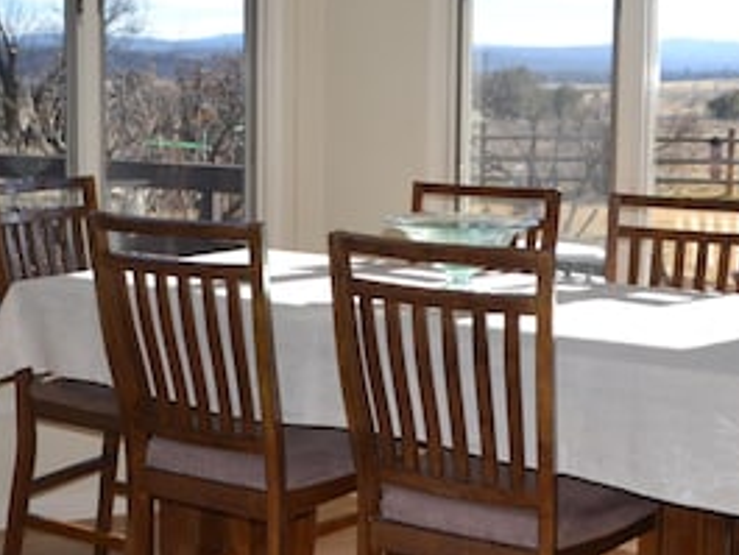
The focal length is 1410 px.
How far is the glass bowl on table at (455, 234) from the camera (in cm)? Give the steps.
Opposite edges: (390, 221), (537, 227)
Real size ≈ 33.5 cm
Size in pixels = √((537 - 390)² + (227 - 221)²) = 147 px
Distance = focal length × real size / size in pixels = 1410 × 33.5 / 147 = 321.3 cm
